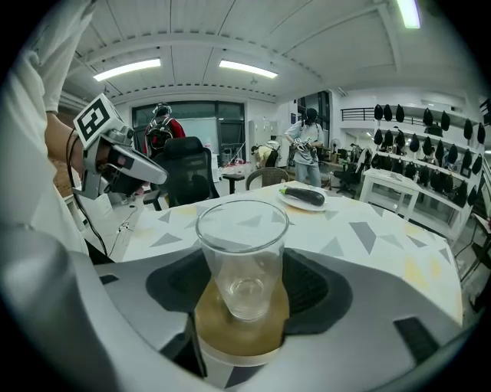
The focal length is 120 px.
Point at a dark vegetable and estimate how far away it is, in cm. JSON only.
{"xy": [314, 197], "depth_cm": 33.9}
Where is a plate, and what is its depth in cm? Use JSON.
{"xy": [290, 200], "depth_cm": 37.6}
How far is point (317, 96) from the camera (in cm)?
437.5
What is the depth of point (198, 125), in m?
3.221
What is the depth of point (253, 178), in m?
1.526
